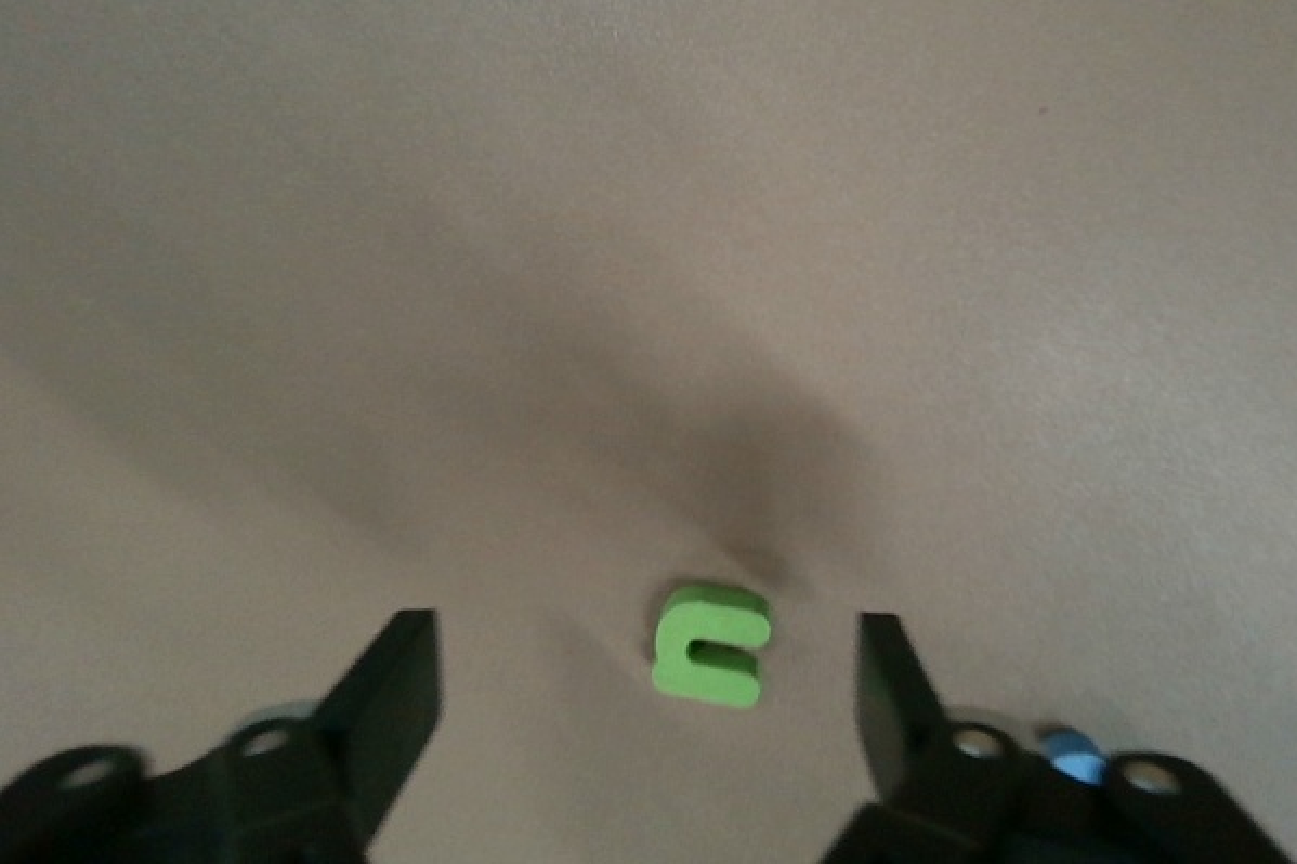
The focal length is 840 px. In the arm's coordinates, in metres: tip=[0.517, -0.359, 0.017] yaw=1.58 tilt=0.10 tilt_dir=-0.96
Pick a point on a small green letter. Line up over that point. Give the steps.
Small green letter: at (713, 644)
Where the gripper would land: (658, 630)
Offset right in the image ≈ 0.011 m
Offset up in the image ≈ -0.007 m
Image right, in the arm's axes = (cos(yaw), sin(yaw)) = (cos(1.58), sin(1.58)) = (-0.009, 1.000)
Image up, in the arm's axes = (-sin(yaw), cos(yaw)) = (-1.000, -0.009)
Move = offset right × image right + offset up × image up = 0.011 × (-0.009, 1.000) + (-0.007) × (-1.000, -0.009) = (0.007, 0.011) m
New position = tip + move = (0.517, -0.359) + (0.007, 0.011) = (0.524, -0.348) m
Distance to move = √(0.007² + 0.011²) = 0.013 m
Already lined up (within 0.02 m)? 0.013 < 0.02, so yes
